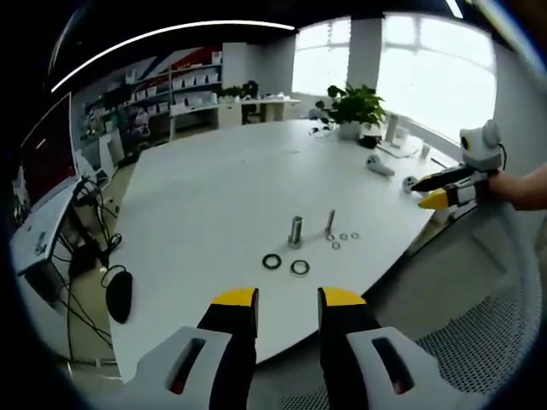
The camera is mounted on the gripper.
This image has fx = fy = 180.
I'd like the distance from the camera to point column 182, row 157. About 70.9 centimeters.
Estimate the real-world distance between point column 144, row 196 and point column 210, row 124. About 446.3 centimeters.
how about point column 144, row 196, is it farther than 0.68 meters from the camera No.
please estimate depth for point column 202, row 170 About 60.6 centimeters.
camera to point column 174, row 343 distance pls About 4.8 centimeters.
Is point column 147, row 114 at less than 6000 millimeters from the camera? Yes.
